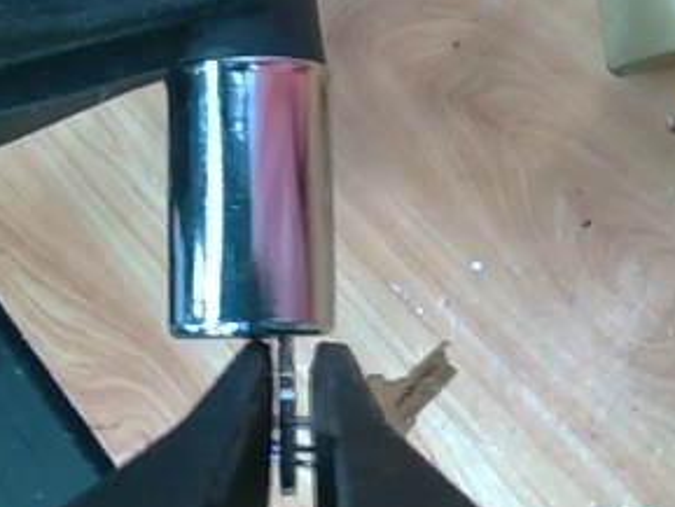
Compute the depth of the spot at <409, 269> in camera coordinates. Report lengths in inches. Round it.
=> 11 in
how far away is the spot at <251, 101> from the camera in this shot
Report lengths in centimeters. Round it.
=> 14 cm
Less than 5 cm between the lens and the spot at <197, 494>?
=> no
